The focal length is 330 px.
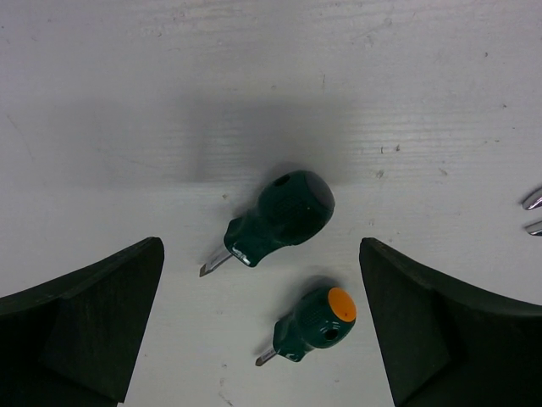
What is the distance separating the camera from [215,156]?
6.63 inches

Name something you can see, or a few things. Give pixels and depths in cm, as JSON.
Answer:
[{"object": "orange cap", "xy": [342, 304], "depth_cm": 19.3}]

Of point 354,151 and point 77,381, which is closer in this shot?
point 77,381

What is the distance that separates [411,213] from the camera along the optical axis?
0.601ft

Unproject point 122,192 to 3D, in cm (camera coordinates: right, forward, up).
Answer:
(-8.2, 18.0, 0.9)

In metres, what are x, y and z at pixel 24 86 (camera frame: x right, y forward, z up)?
(-0.116, 0.152, 0.056)

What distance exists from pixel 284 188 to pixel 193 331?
14.6 cm

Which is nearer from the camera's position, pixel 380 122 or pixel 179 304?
pixel 380 122

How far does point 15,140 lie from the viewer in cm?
16.6

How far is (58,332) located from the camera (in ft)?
0.255

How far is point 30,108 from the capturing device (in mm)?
158

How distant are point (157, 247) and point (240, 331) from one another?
4.74 inches

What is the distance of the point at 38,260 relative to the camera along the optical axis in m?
0.207

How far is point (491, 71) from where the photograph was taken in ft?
0.476

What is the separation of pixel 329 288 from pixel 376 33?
137 mm

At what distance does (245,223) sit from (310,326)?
0.247ft

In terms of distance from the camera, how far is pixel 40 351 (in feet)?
0.234

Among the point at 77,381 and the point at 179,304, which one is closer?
the point at 77,381
